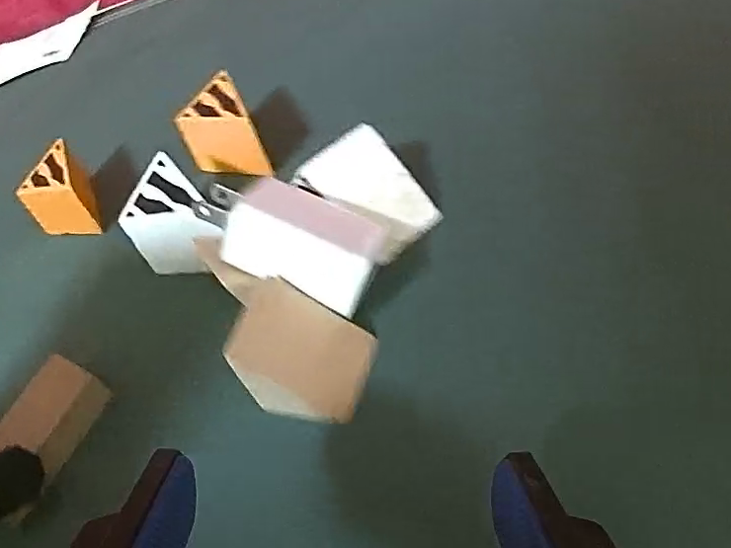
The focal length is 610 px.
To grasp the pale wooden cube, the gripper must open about 4 cm.
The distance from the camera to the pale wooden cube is 17 cm.
